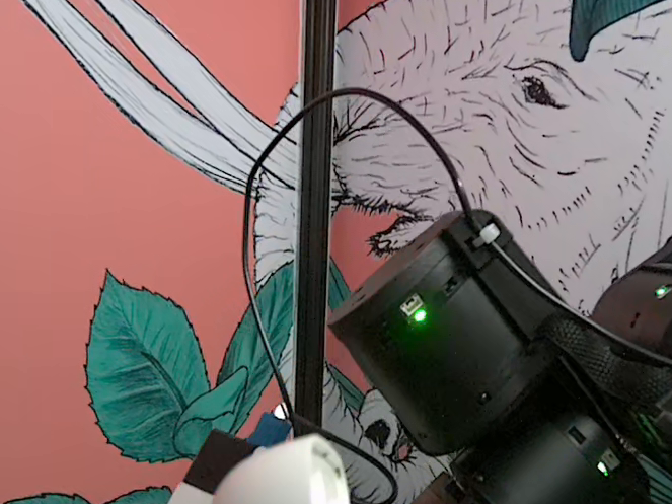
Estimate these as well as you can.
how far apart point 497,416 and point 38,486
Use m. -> 0.603
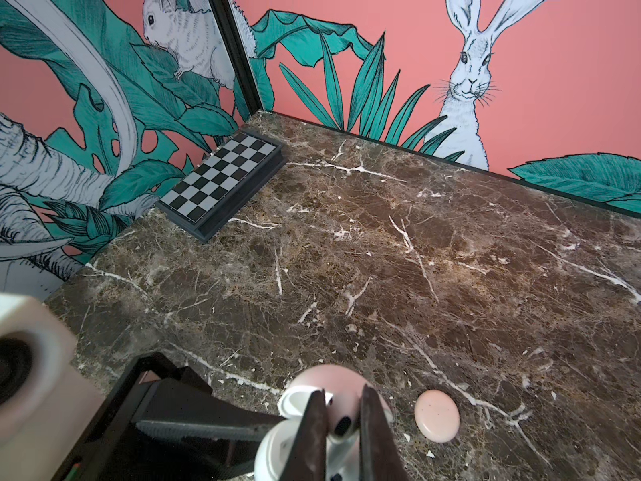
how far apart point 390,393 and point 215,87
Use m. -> 0.727
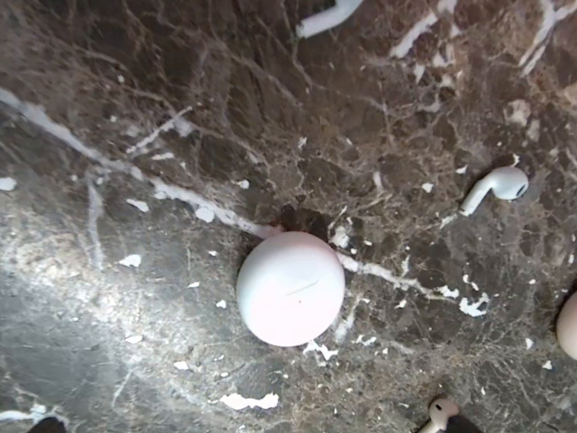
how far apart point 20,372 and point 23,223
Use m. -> 0.062
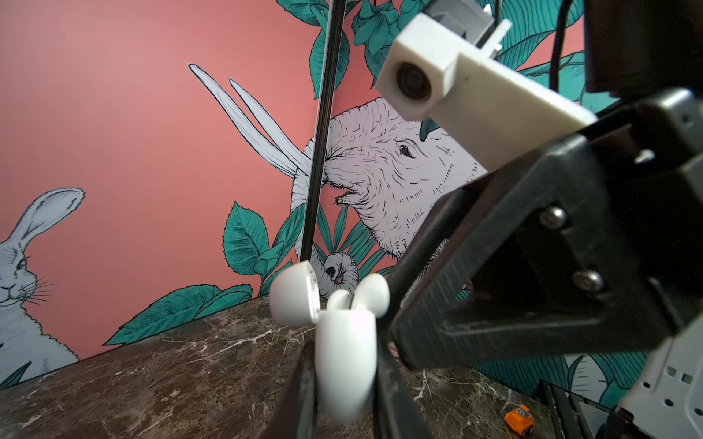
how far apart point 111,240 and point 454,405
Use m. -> 0.712
